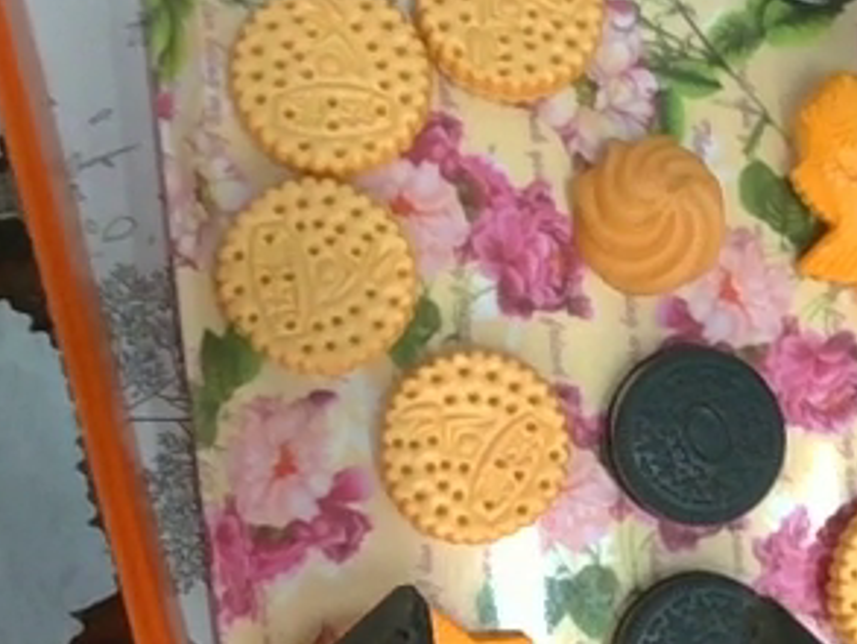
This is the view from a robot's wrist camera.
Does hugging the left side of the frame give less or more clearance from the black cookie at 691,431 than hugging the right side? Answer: more
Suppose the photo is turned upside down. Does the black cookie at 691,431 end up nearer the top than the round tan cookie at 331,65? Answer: yes
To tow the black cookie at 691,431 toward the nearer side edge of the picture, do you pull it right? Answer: yes
